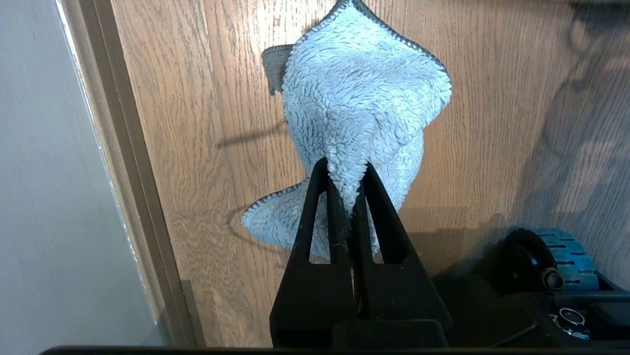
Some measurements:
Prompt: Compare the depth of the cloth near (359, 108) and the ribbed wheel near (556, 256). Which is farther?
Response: the ribbed wheel

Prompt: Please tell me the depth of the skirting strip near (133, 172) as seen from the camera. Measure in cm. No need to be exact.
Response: 46 centimeters

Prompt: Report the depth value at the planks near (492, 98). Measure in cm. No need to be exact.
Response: 46 centimeters

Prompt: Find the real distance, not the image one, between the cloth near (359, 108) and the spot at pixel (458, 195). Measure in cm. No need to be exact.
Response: 46 centimeters

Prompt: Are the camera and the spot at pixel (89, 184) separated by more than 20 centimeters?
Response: yes

